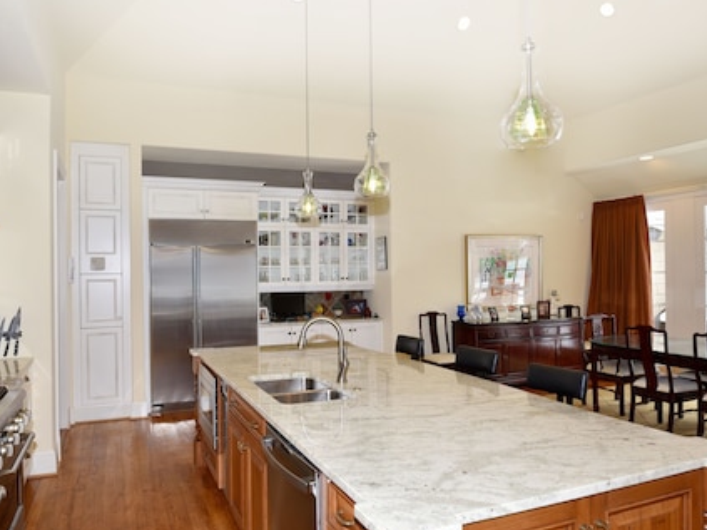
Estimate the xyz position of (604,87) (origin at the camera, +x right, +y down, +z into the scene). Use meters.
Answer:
(2.73, -1.95, 6.10)

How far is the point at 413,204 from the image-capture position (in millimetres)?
6353

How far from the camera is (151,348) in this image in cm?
504

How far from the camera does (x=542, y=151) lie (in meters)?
7.34

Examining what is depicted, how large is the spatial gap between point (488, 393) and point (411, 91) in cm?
427

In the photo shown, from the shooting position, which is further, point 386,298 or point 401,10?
point 386,298

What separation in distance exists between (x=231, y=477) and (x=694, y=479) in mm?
2081

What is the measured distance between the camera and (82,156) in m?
4.79

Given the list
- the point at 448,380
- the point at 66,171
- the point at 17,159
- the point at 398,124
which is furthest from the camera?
the point at 398,124

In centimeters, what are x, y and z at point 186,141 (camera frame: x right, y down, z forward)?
(-167, -123, 513)

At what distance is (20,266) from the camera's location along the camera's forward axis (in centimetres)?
350

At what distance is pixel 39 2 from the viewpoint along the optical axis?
3.01 m

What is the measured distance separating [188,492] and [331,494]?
2.20 metres

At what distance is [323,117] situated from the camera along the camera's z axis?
5.80m

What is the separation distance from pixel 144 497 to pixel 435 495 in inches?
102

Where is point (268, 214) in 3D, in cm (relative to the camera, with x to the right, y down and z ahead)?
(-101, -59, 613)

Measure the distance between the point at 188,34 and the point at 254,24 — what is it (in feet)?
1.91

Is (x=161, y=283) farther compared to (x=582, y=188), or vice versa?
(x=582, y=188)

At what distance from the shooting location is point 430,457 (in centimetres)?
159

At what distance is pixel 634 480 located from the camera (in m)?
1.49

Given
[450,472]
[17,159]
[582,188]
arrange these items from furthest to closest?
[582,188], [17,159], [450,472]

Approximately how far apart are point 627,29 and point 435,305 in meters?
3.34

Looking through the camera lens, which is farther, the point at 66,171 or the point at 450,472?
the point at 66,171
